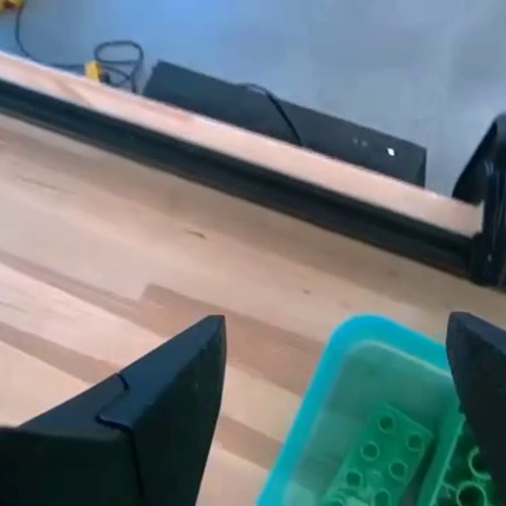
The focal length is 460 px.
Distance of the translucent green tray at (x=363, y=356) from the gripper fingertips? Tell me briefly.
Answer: 162 mm, roughly.
